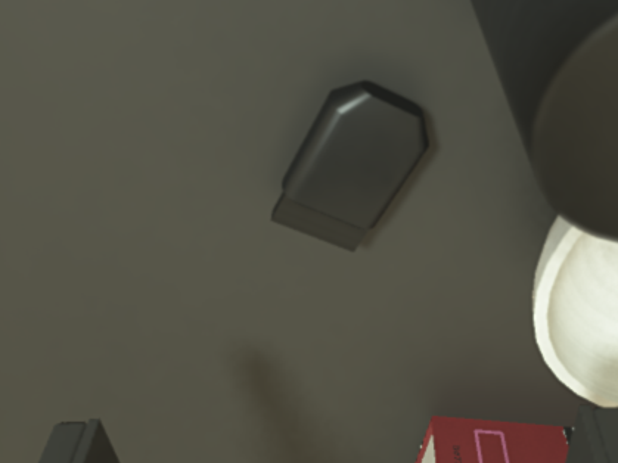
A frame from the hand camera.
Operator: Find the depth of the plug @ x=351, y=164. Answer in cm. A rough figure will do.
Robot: 16
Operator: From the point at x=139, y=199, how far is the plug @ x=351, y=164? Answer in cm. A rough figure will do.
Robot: 6
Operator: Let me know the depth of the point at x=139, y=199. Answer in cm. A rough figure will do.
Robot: 18
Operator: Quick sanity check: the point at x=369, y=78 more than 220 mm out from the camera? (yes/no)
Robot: No.
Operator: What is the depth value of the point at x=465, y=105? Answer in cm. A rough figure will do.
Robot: 16
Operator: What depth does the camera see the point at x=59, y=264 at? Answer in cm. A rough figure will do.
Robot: 20
